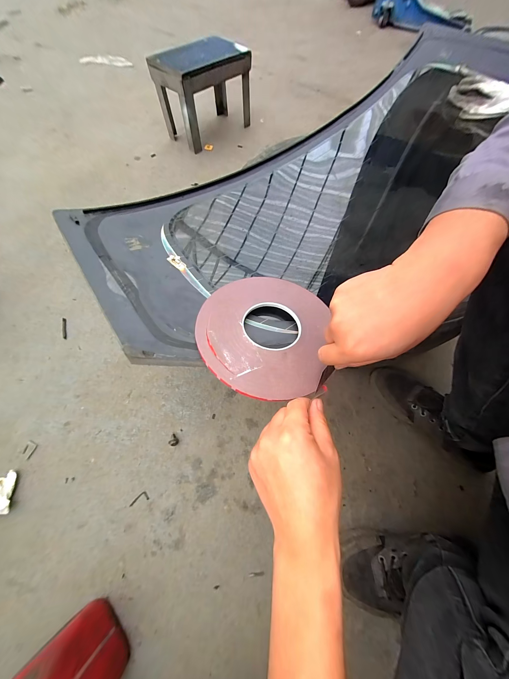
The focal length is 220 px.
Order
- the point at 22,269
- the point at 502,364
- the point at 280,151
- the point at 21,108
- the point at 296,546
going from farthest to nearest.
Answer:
the point at 21,108, the point at 22,269, the point at 280,151, the point at 502,364, the point at 296,546

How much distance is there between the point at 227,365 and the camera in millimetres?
262

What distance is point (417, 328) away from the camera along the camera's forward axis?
17.5 cm

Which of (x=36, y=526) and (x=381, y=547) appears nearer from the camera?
(x=381, y=547)

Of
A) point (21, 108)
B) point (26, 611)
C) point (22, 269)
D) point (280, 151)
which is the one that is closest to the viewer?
point (26, 611)

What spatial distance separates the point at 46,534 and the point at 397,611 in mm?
611

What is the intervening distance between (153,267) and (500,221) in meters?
0.381

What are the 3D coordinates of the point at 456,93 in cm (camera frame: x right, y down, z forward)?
(54.2, -66.1, 59.7)

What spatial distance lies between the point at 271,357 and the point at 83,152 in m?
1.175

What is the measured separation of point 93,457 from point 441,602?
0.561 metres

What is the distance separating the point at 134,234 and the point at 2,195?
85.9cm

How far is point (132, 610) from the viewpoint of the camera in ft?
1.226

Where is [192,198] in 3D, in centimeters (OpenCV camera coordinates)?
(-12.2, -27.5, 43.5)

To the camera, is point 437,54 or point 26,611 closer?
point 26,611

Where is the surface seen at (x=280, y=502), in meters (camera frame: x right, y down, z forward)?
(0.022, 0.136, 0.185)

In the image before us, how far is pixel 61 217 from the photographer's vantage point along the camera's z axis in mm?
340

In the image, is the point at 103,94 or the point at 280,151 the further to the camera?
the point at 103,94

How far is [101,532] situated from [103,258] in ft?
1.602

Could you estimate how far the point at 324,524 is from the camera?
168 mm

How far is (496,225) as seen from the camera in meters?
0.169

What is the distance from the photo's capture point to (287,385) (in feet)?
0.859

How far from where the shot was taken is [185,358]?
269 millimetres

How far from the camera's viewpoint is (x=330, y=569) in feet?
0.514
